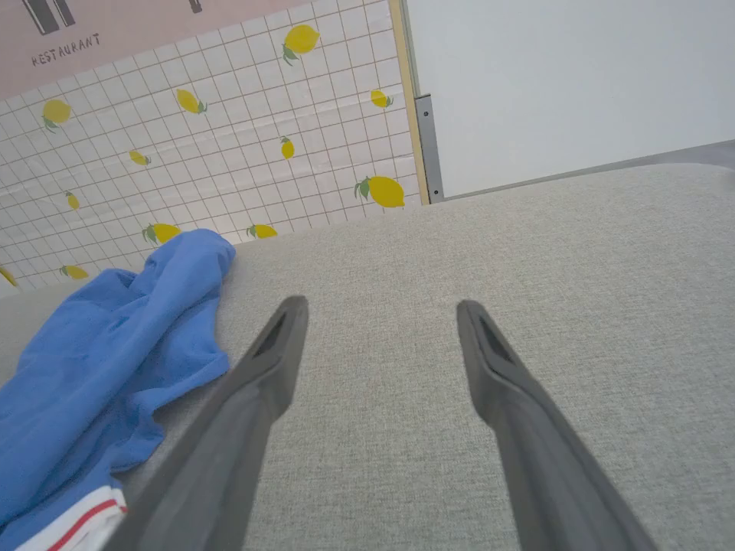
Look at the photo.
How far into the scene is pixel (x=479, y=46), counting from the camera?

92.1 cm

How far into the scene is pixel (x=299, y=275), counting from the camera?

35.0 cm

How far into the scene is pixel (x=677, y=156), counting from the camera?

106.1 cm

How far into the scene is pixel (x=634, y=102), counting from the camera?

98.6 cm

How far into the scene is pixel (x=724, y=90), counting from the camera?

96.1 cm

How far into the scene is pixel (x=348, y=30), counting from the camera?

75.7 cm

